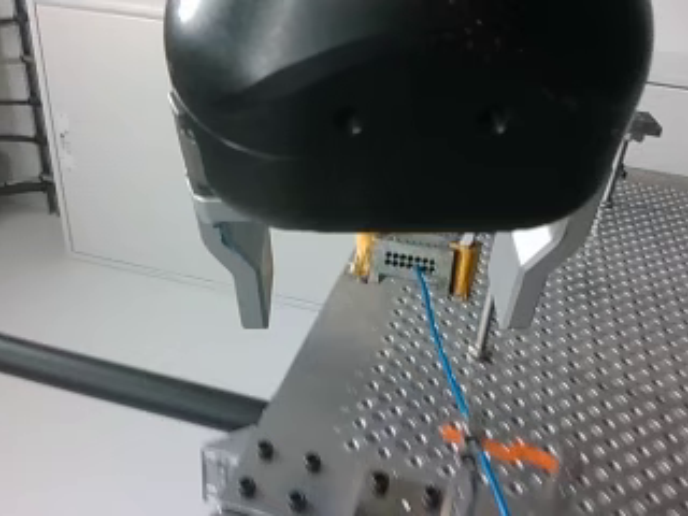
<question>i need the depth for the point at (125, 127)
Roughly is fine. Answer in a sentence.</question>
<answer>Seen from the camera, the point at (125, 127) lies at a depth of 1622 mm.</answer>
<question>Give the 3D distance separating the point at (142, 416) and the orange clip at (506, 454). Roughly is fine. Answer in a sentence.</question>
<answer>A string stretched from the point at (142, 416) to the orange clip at (506, 454) would measure 1081 mm.</answer>
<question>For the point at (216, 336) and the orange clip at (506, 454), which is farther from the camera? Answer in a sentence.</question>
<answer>Between the point at (216, 336) and the orange clip at (506, 454), the one lying at greater depth is the point at (216, 336).</answer>
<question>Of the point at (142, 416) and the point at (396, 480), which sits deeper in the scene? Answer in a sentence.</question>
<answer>Between the point at (142, 416) and the point at (396, 480), the greater distance from the camera belongs to the point at (142, 416).</answer>
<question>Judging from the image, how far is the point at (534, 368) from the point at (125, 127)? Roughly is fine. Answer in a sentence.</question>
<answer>In the real scene, the point at (534, 368) and the point at (125, 127) are separated by 1378 mm, point to point.</answer>
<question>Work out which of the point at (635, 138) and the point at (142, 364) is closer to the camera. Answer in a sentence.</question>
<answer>Of the two, the point at (635, 138) and the point at (142, 364), the one nearest the camera is the point at (635, 138).</answer>
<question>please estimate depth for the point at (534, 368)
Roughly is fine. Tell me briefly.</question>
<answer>The depth of the point at (534, 368) is 497 mm.</answer>
